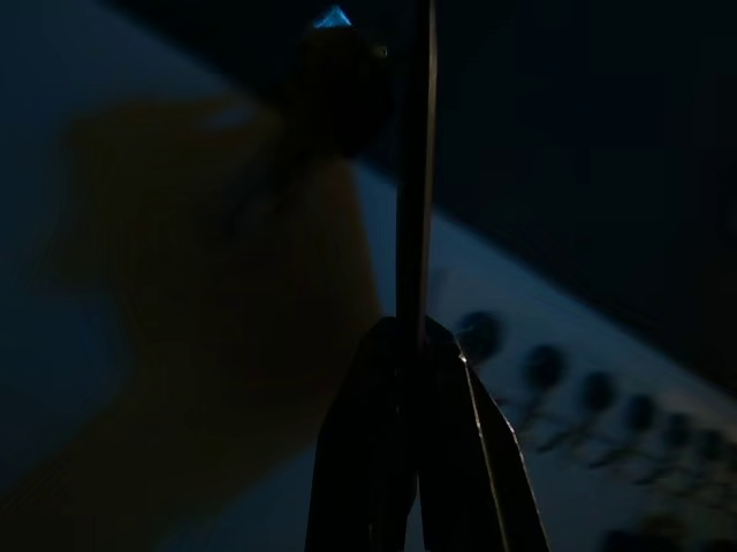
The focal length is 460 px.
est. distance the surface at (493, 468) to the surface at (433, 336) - 3 cm.
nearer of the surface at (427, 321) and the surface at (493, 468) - The surface at (493, 468).
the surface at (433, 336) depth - 9 cm.
